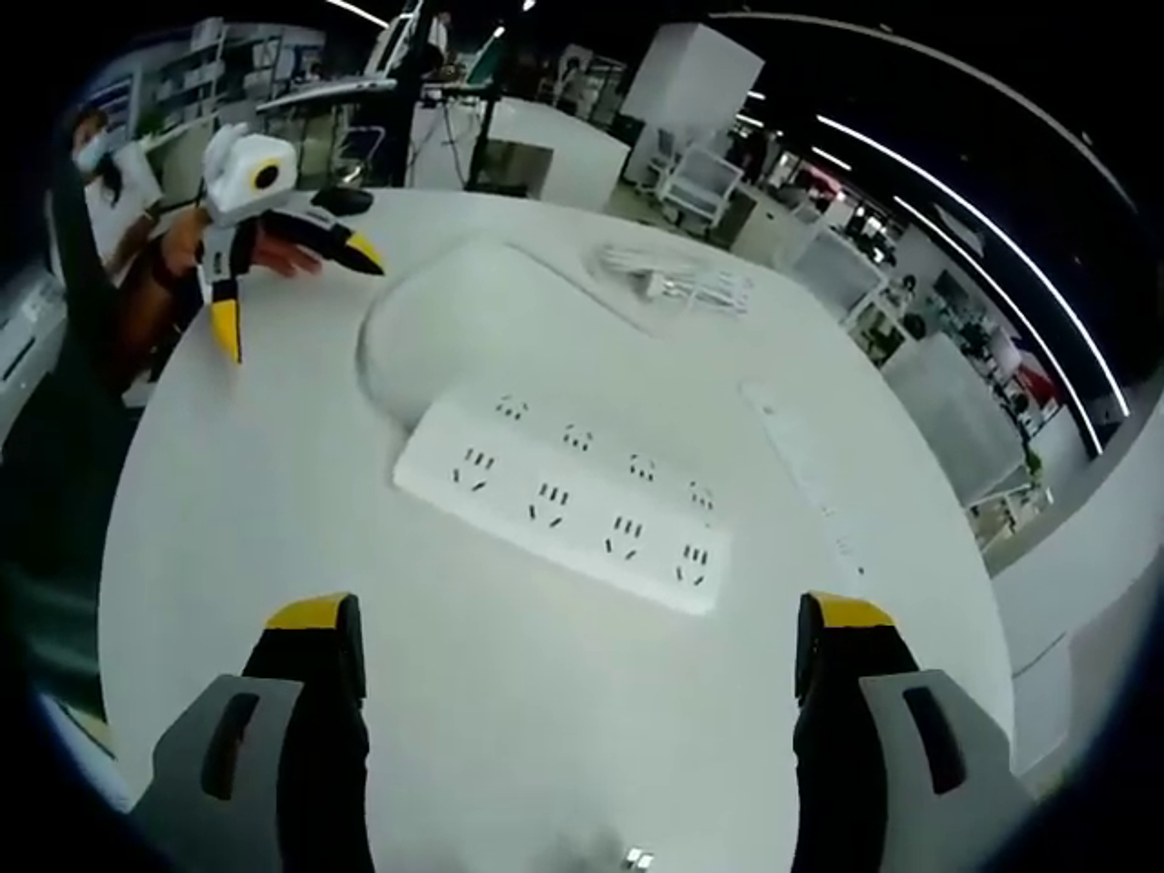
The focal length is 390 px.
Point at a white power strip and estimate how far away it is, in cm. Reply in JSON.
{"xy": [564, 510], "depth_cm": 21.0}
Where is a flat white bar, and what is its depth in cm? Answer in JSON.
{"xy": [810, 477], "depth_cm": 34.9}
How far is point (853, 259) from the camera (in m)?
1.286
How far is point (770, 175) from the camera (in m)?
3.405
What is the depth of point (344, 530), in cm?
18.2
